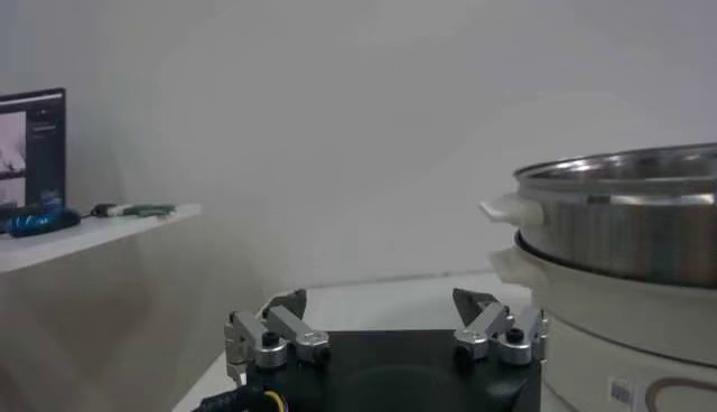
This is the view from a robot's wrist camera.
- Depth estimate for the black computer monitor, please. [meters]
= 0.673
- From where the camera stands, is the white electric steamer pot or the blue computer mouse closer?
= white electric steamer pot
